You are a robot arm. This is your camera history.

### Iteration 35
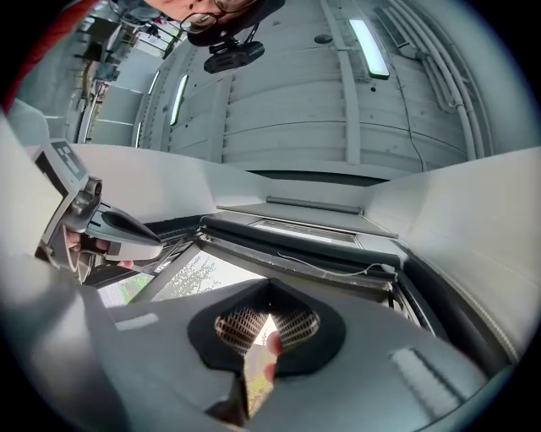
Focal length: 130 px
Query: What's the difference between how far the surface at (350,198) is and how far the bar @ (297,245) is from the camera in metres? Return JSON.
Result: {"answer_m": 0.535}

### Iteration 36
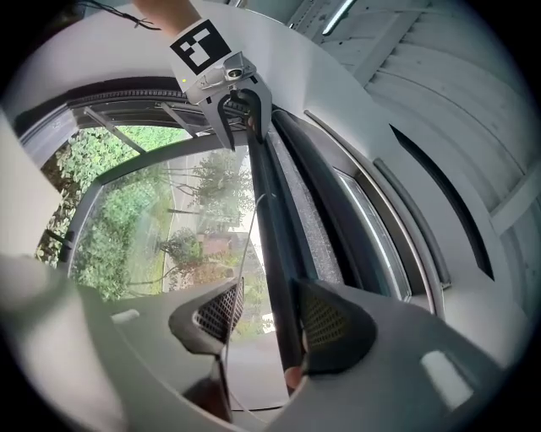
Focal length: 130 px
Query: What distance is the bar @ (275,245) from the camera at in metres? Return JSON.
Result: {"answer_m": 0.110}
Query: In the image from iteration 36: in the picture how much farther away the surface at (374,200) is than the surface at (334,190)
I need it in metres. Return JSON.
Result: {"answer_m": 0.469}
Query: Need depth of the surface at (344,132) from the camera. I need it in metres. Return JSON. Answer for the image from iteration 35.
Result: {"answer_m": 1.067}
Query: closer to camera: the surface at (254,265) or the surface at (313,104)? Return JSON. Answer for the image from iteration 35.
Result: {"answer": "surface at (254,265)"}
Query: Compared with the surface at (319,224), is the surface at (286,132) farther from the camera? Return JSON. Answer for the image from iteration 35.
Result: {"answer": true}
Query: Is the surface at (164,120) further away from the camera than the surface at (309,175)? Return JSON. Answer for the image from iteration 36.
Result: {"answer": true}
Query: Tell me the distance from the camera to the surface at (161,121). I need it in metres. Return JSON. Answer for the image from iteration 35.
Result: {"answer_m": 2.384}
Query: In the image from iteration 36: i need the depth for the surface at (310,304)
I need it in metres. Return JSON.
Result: {"answer_m": 0.073}
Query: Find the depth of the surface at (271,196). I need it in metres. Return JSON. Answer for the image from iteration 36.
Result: {"answer_m": 0.131}
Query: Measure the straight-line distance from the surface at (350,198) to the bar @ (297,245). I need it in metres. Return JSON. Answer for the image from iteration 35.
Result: {"answer_m": 0.796}
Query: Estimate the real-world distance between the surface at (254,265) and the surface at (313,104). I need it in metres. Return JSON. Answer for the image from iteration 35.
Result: {"answer_m": 1.703}
